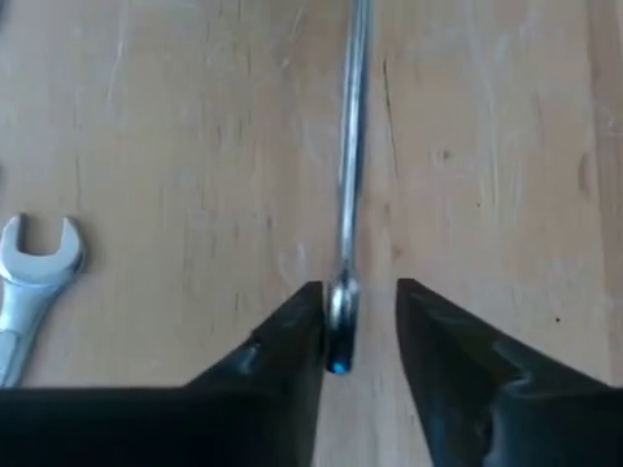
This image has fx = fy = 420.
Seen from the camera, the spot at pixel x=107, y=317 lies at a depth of 13 cm.
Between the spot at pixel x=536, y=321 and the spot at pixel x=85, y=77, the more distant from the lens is the spot at pixel x=536, y=321.
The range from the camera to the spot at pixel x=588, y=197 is 16 cm.
